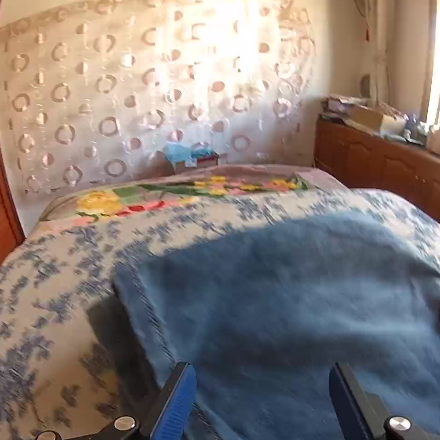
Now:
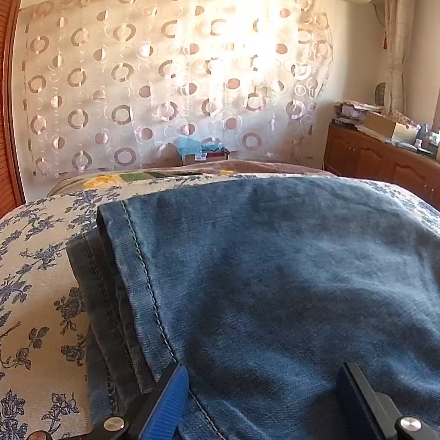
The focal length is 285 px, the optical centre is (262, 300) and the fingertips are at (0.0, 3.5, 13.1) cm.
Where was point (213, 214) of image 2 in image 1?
[217, 271]
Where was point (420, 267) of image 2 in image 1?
[411, 299]
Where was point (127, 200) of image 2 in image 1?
[134, 258]
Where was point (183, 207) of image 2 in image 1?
[189, 268]
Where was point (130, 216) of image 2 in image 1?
[140, 282]
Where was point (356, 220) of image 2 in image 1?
[351, 258]
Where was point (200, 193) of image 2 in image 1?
[202, 251]
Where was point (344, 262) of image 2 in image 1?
[339, 306]
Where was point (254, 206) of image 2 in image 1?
[255, 257]
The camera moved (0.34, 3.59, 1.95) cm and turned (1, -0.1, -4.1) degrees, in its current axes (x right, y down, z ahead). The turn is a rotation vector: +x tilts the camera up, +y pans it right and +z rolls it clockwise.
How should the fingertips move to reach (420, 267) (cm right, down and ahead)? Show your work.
In image 1: (411, 299)
Lens distortion: too large to triangulate
Estimated depth ~ 17.9 cm
Right of the camera ~ 11.2 cm
Down from the camera ~ -2.3 cm
From the fingertips = (right, down, depth) - fingertips = (11.2, -2.3, 17.9) - (0.0, 3.5, 13.1) = (11.2, -5.8, 4.8) cm
Between the fingers? no
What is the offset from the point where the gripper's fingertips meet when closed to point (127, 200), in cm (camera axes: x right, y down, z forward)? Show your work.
In image 1: (134, 258)
Lens distortion: too large to triangulate
Estimated depth ~ 14.3 cm
Right of the camera ~ -7.7 cm
Down from the camera ~ -5.8 cm
From the fingertips = (right, down, depth) - fingertips = (-7.7, -5.8, 14.3) - (0.0, 3.5, 13.1) = (-7.7, -9.3, 1.2) cm
Between the fingers? no
